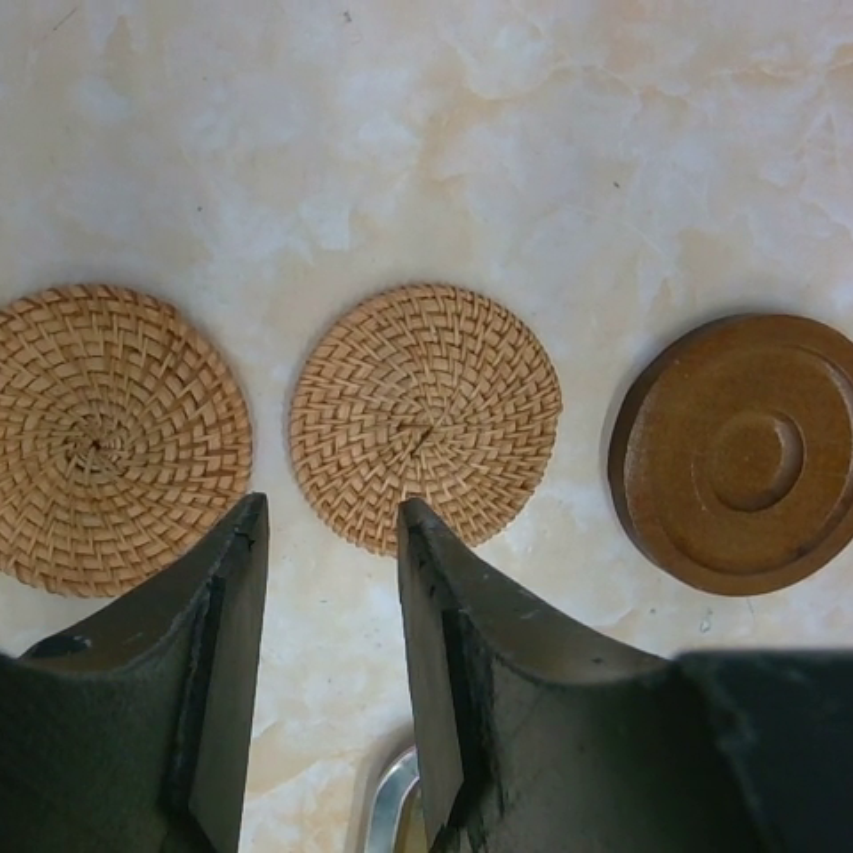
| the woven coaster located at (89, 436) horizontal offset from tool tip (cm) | left 8 |
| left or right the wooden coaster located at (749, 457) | right |
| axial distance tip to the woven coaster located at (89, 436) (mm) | 67 |
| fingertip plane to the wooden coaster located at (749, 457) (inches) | 3 |
